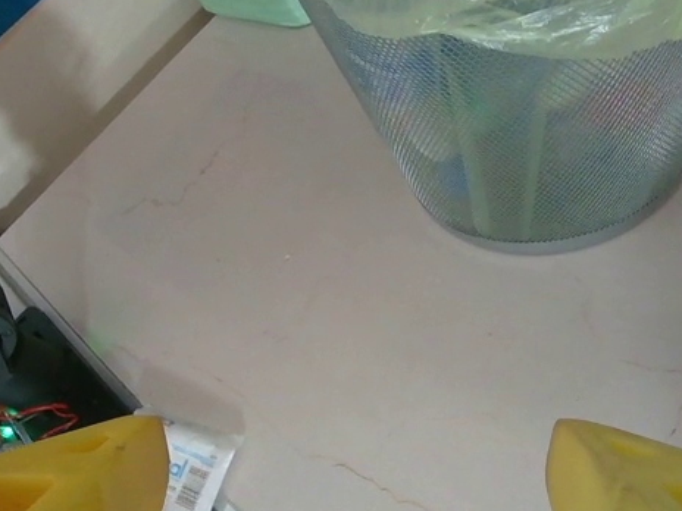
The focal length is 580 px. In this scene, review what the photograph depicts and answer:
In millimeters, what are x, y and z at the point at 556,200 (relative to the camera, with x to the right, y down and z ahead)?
(125, -32, 333)

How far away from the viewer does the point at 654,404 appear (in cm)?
32.4

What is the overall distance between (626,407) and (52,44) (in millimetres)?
707

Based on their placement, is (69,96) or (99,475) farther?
(69,96)

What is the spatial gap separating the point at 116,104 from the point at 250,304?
426 millimetres

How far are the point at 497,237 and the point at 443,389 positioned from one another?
0.355ft

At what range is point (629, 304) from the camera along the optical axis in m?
0.357

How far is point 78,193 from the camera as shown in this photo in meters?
0.652

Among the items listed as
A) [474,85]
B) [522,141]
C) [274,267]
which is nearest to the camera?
[474,85]

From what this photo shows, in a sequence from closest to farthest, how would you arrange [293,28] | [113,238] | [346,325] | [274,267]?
[346,325], [274,267], [113,238], [293,28]

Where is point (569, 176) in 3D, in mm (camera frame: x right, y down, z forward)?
(124, -43, 310)

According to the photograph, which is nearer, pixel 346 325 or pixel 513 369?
pixel 513 369

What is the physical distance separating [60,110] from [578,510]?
2.564 ft

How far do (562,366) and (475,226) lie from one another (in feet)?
0.345

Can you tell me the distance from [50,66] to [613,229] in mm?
656

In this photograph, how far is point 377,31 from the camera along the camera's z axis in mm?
223

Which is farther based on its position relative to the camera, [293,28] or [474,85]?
[293,28]

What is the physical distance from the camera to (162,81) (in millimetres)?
707

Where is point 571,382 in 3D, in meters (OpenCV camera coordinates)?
(0.139, 0.077, 0.347)

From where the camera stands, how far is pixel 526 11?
7.21 inches

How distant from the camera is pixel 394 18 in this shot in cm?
20.8

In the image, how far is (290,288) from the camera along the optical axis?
466 millimetres

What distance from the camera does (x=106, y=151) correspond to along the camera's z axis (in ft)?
2.213
